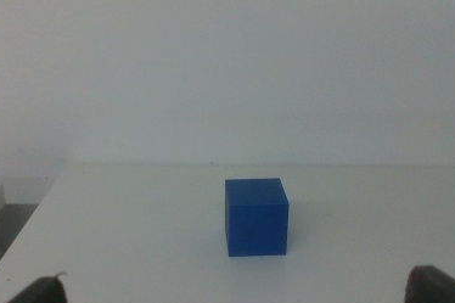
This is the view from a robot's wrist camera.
The blue cube at (256, 196) is approximately 5.0 cm in width.
The camera sees the blue cube at (256, 196) at a depth of 45.3 cm.
